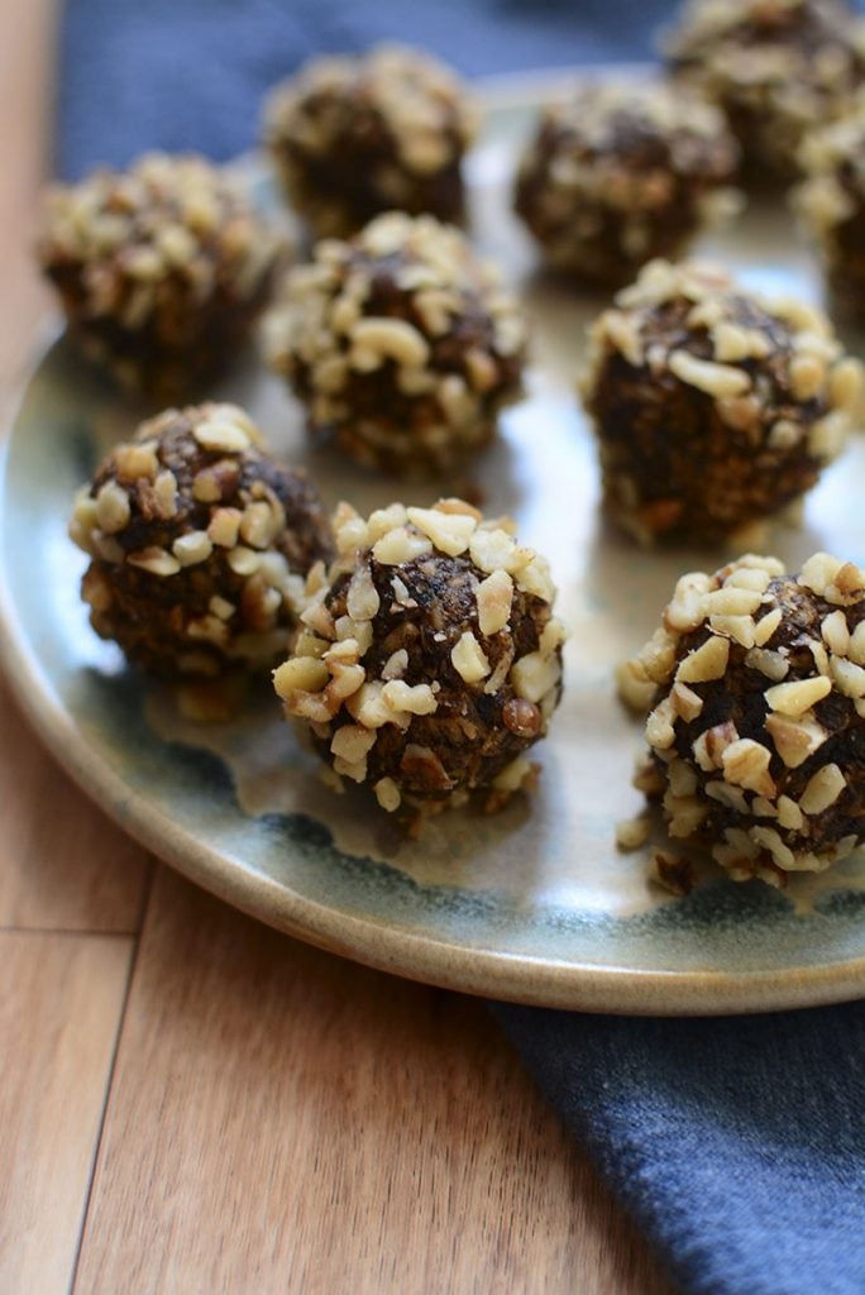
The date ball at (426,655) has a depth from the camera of nine inches.
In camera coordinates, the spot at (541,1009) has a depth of ten inches.
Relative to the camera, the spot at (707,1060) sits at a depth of ten inches.
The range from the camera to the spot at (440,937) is ten inches.
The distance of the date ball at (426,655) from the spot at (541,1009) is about two inches.
